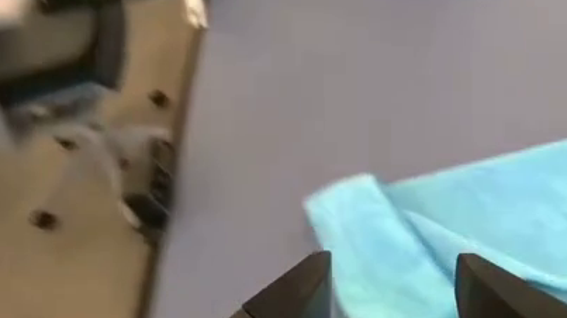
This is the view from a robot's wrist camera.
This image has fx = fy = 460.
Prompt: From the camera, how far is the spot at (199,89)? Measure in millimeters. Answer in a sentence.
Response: Relative to the camera, the spot at (199,89) sits at a depth of 616 millimeters.

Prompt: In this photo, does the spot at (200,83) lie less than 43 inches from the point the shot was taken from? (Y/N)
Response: Y.

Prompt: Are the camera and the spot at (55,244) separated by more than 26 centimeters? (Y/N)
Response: Y.

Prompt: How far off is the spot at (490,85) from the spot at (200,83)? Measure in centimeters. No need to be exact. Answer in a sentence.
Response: The segment joining the spot at (200,83) and the spot at (490,85) has a length of 36 centimeters.

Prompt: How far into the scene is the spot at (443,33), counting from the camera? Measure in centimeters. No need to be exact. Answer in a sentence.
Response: Along the camera's viewing axis, the spot at (443,33) is 57 centimeters out.

